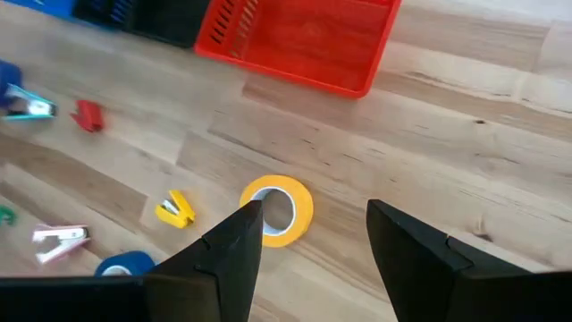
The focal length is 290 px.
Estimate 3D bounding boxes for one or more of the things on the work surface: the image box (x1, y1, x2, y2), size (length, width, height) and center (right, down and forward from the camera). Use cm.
yellow stapler: [156, 190, 195, 228]; [3.8, 3.0, 1.7]; [-10.8, 5.1, 29.2] cm

